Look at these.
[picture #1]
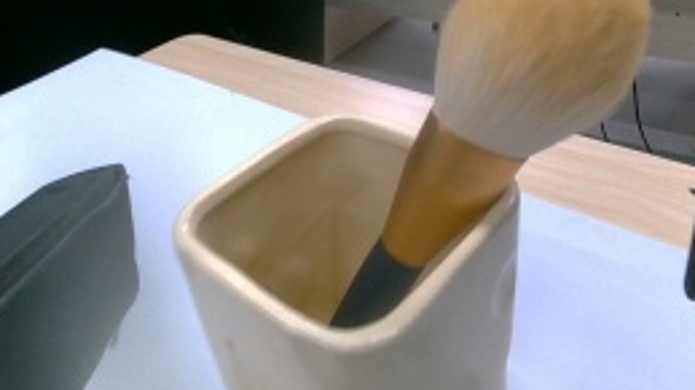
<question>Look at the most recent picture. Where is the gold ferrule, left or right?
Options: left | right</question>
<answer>right</answer>
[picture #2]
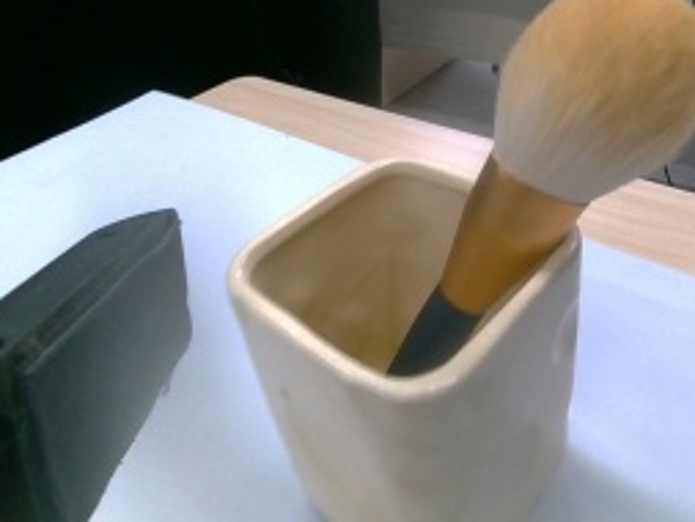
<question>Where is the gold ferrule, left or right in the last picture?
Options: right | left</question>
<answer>right</answer>
